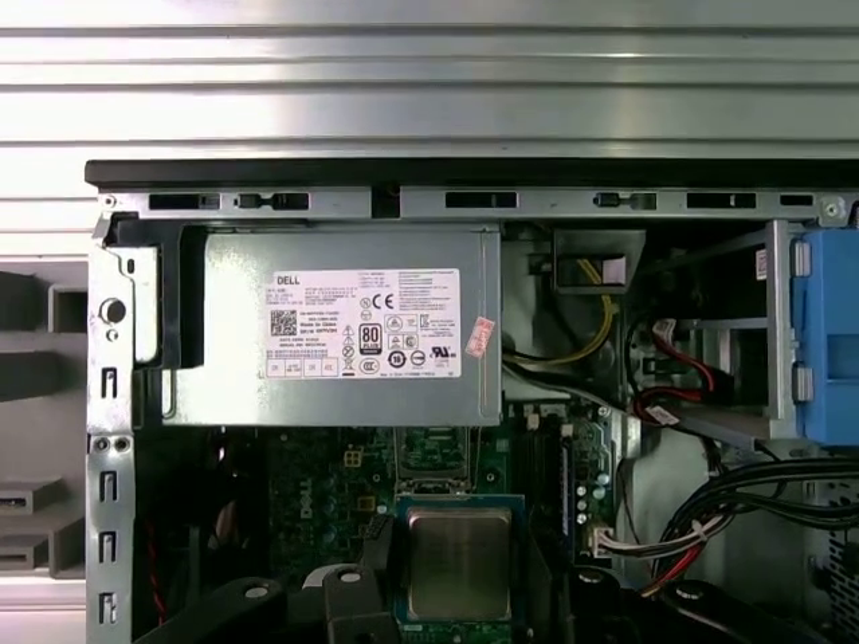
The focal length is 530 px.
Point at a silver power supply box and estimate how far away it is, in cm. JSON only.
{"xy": [365, 325], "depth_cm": 20.9}
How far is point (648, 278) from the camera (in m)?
0.335
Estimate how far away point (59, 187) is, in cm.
36.8
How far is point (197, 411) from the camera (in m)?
0.209
